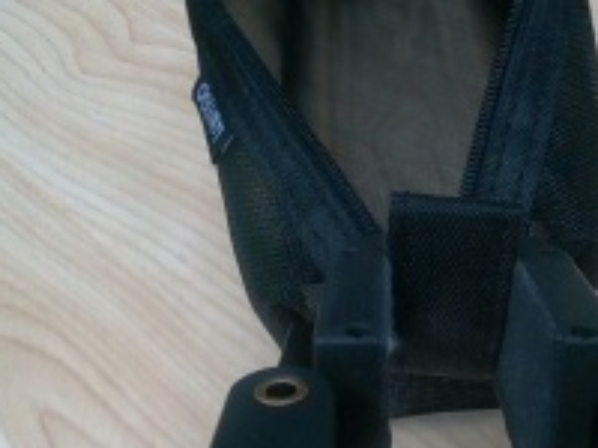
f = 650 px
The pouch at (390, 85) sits 9.1 in from the camera.
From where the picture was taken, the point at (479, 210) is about 3.6 in away.
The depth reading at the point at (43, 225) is 9.1 in.
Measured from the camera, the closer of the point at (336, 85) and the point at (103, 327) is the point at (103, 327).
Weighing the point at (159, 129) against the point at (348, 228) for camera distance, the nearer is the point at (348, 228).
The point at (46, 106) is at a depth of 10.9 in.
